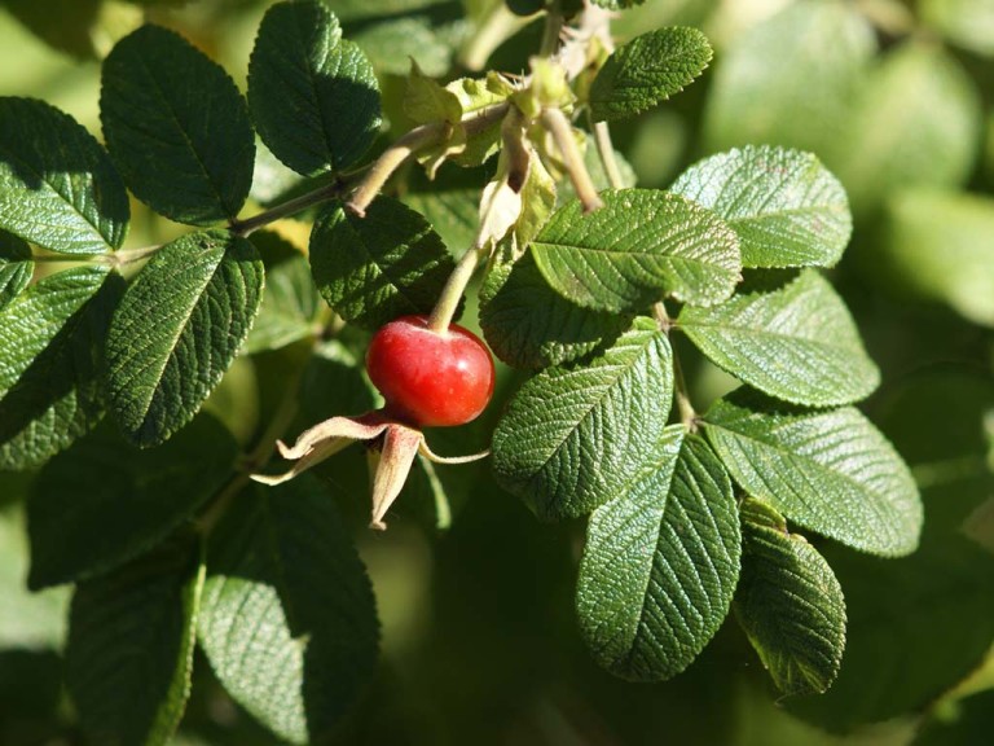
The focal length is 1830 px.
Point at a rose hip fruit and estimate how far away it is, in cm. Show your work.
Position in the image: (430, 372)
Edges: (369, 347), (489, 396)
Apparent size = sqrt((489 - 369)^2 + (396 - 347)^2) = 130 px
Physical size: about 2.1 cm
Depth = focal length * physical size / apparent size = 1830 * 2.1 / 130 = 29.6 cm
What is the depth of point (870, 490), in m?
0.344
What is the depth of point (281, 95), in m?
0.331
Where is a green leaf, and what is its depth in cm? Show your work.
Position in the image: (662, 562)
Edges: (628, 676), (698, 438)
Apparent size = sqrt((698 - 628)^2 + (676 - 438)^2) = 248 px
Physical size: about 4.3 cm
Depth = focal length * physical size / apparent size = 1830 * 4.3 / 248 = 31.7 cm
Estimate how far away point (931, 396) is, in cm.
44.8
